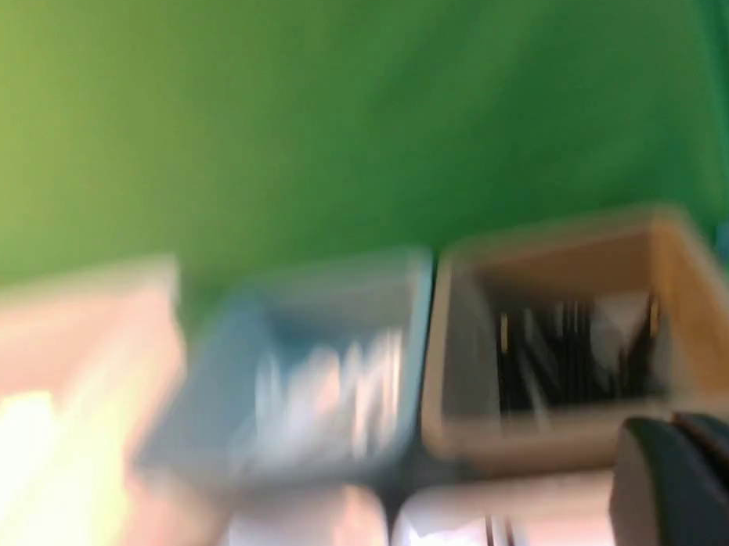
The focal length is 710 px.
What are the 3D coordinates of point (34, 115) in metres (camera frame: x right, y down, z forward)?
(-0.316, -0.151, 0.708)

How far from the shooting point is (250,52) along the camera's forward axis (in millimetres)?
643

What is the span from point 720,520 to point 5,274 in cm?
86.8

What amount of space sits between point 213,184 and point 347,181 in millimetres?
135

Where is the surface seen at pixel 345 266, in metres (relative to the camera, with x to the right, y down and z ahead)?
(-0.020, -0.007, 0.749)

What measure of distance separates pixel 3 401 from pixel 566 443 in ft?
2.066

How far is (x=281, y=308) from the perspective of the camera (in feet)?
2.498

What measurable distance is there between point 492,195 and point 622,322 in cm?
17.1

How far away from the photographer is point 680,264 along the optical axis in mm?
586

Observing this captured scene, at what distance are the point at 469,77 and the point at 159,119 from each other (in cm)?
29.5

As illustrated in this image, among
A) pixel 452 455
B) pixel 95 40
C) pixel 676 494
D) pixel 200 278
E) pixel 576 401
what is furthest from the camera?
pixel 200 278

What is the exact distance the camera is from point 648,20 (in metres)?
0.576

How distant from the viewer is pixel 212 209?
734 millimetres

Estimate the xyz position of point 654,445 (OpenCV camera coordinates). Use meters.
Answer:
(0.037, 0.022, 0.090)

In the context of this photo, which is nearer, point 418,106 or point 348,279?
point 418,106

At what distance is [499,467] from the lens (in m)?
0.484

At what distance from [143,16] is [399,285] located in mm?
340

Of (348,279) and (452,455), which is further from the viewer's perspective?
(348,279)

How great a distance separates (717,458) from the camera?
0.087 meters

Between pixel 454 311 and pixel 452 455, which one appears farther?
pixel 454 311

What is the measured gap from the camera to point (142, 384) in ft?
2.115

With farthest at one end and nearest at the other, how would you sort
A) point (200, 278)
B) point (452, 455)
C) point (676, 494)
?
point (200, 278) → point (452, 455) → point (676, 494)

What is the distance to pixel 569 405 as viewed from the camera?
22.35 inches
